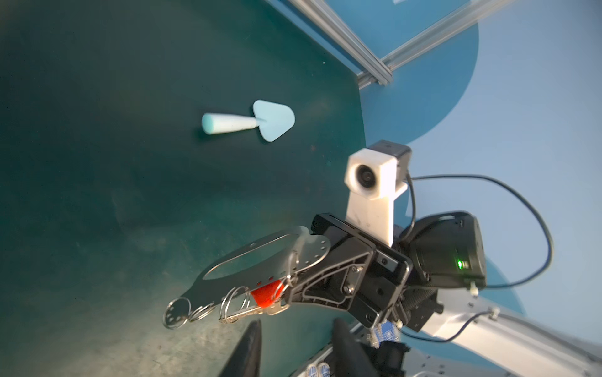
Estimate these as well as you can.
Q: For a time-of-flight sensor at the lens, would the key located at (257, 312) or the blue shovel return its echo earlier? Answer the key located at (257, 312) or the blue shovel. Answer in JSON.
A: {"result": "the key"}
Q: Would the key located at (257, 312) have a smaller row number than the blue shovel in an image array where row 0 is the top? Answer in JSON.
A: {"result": "no"}
